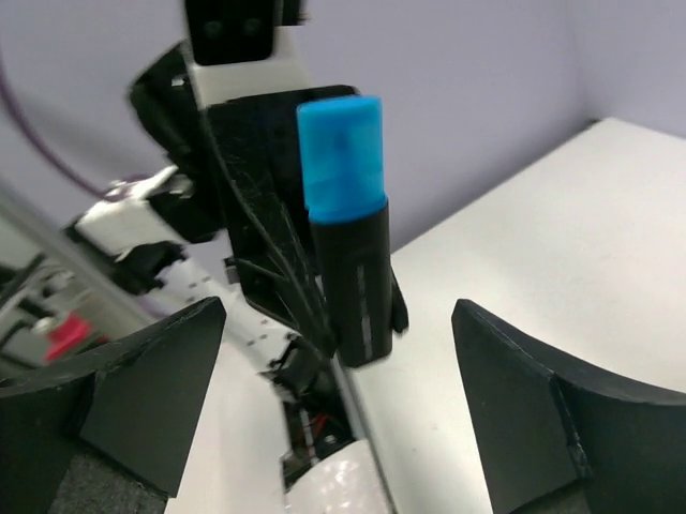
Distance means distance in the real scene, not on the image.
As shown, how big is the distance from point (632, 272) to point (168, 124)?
62.1 cm

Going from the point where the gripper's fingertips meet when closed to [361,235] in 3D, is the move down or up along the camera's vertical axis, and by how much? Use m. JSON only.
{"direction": "up", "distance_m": 0.026}

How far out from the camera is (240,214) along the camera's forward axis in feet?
0.668

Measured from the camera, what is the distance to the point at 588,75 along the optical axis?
2.782 feet

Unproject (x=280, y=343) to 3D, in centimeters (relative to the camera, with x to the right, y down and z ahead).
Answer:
(-10.4, 12.9, 60.7)

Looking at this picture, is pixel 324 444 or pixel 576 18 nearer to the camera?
pixel 324 444

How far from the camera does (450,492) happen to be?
50.7cm

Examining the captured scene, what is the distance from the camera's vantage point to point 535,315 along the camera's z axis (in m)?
0.621

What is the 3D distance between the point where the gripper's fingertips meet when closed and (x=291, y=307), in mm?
47

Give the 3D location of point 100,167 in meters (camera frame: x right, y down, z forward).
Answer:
(-0.417, -0.143, 0.689)

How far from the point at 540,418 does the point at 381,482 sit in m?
0.547

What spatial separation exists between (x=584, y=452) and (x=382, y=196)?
0.321 ft

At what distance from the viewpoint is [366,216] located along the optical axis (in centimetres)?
14.0

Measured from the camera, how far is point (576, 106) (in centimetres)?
89.8

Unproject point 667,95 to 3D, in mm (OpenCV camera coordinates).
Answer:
(532, -268, 703)

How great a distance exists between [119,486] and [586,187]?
832 mm

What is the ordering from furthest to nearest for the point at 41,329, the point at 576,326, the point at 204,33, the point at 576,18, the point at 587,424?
the point at 41,329, the point at 576,18, the point at 576,326, the point at 204,33, the point at 587,424

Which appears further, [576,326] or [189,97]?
[576,326]

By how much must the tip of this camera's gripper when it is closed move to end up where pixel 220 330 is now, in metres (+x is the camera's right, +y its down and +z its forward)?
(-0.041, 0.008, 0.001)

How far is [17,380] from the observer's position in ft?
0.255

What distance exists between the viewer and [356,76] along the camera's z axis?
0.744 meters

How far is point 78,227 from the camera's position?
46.4 cm

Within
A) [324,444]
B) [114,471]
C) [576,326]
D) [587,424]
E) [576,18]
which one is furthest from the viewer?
[576,18]

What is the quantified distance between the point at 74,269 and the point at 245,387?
0.380 metres

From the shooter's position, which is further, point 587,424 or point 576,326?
point 576,326

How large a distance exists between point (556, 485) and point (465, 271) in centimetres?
70.4

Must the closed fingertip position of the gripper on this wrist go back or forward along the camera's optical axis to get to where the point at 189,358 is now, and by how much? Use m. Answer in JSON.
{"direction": "back", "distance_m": 0.027}
